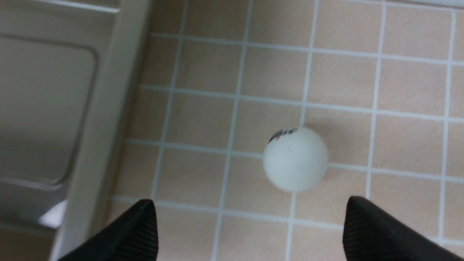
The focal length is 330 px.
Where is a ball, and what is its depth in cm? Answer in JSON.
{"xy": [295, 154], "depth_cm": 18.6}
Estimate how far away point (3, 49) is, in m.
0.241
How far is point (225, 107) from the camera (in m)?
0.229
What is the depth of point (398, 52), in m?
0.230
